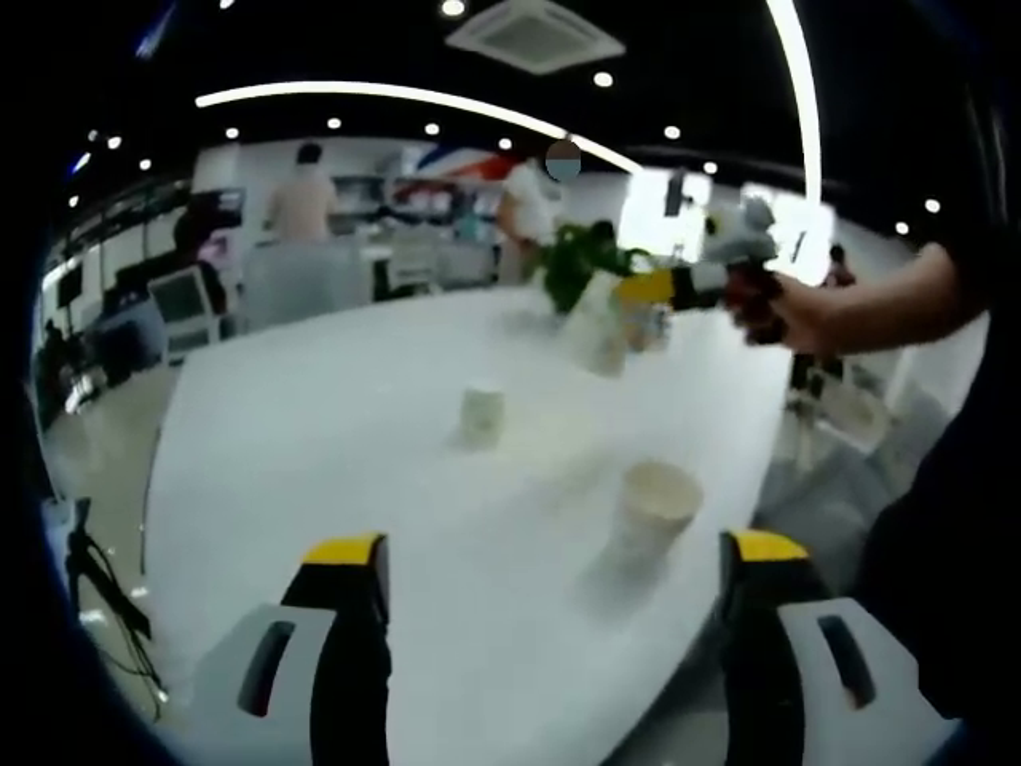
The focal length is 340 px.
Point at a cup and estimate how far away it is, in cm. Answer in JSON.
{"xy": [484, 407], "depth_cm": 43.0}
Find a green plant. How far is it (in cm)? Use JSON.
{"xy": [579, 254], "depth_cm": 79.0}
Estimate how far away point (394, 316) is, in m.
0.946
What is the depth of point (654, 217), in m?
4.809
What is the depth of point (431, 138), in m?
3.995
